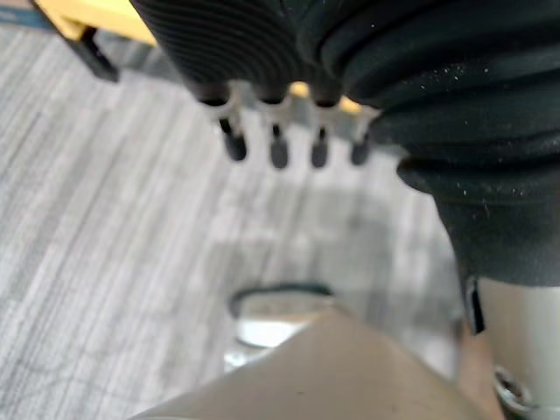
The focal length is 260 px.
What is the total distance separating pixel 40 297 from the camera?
42.9cm

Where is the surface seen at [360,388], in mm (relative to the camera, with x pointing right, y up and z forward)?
(25, -60, 92)

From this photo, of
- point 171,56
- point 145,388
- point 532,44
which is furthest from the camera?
point 145,388

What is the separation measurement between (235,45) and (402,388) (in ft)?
0.407

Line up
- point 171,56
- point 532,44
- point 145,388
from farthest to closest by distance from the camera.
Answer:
point 145,388, point 171,56, point 532,44

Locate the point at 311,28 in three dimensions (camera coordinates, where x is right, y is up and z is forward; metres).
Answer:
(0.005, 0.043, 0.061)

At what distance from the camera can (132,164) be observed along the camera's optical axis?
1.567 feet

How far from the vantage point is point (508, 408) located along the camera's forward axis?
0.087 meters

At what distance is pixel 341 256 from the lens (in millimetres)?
480

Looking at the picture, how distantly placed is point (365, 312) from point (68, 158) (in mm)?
592

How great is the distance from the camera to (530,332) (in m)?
0.070

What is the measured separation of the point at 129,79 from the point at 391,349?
2.017 feet

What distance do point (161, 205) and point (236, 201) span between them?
5.17 inches

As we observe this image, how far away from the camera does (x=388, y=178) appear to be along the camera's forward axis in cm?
51.7

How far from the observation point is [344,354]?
119 millimetres

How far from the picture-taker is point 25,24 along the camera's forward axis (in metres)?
0.520

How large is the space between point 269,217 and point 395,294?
0.267 meters

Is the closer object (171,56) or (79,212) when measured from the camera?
(171,56)

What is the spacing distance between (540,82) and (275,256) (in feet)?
1.440

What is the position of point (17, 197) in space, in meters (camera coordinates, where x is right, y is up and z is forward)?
(-0.467, 0.034, 0.452)

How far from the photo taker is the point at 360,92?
0.225 feet

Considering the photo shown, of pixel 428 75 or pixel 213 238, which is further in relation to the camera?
pixel 213 238

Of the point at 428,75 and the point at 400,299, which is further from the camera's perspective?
the point at 400,299
